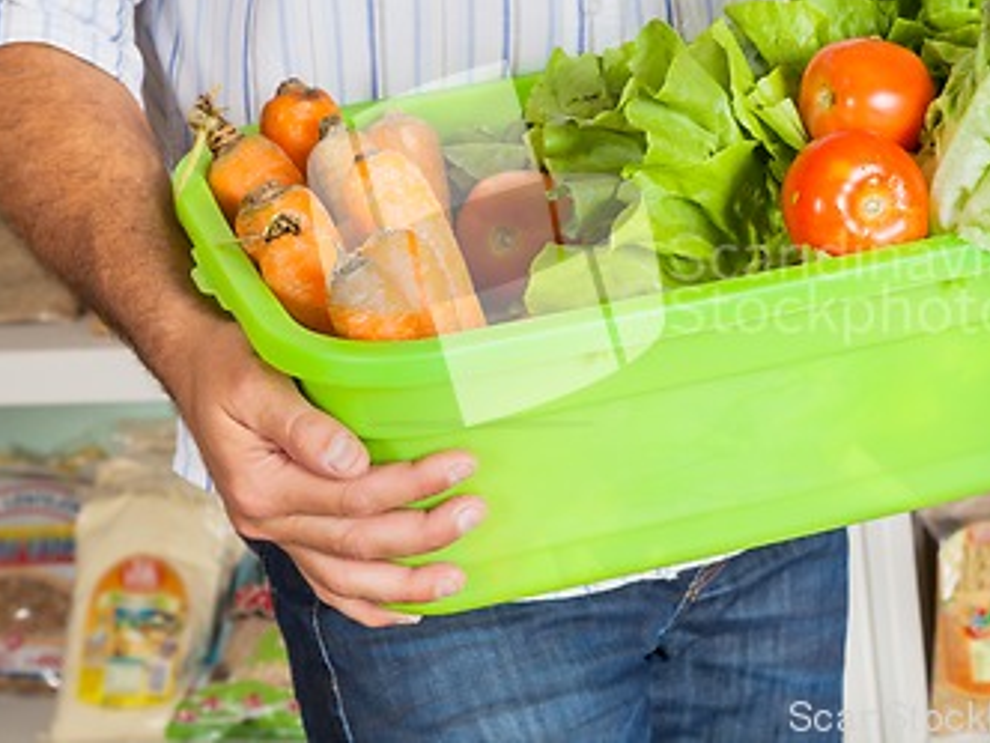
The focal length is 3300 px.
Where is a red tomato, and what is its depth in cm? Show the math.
Pixel: (854, 195)
Edge pixels: (782, 192), (928, 195)
Apparent size = √((928 - 782)² + (195 - 192)²) = 146 px
Physical size ≈ 6.4 cm
Distance = focal length × physical size / apparent size = 3300 × 6.4 / 146 = 144.7 cm
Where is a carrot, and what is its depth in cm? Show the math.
Pixel: (404, 290)
Edge pixels: (329, 293), (469, 284)
Apparent size = √((469 - 329)² + (293 - 284)²) = 140 px
Physical size ≈ 6.0 cm
Distance = focal length × physical size / apparent size = 3300 × 6.0 / 140 = 141.4 cm
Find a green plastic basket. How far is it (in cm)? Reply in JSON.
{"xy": [714, 383], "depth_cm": 147.0}
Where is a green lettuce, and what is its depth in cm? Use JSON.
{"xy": [741, 123], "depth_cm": 156.5}
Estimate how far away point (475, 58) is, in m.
1.70
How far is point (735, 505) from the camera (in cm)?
150.5
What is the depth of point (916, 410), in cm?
151.8
